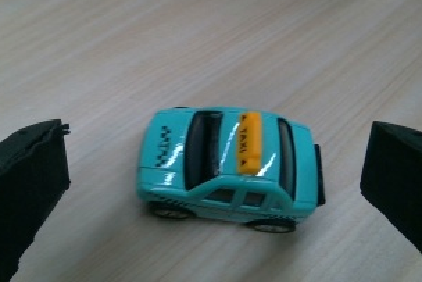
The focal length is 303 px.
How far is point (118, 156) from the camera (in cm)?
12.7
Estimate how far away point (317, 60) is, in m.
0.16
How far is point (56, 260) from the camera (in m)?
0.11
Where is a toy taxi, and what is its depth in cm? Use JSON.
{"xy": [229, 165], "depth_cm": 10.0}
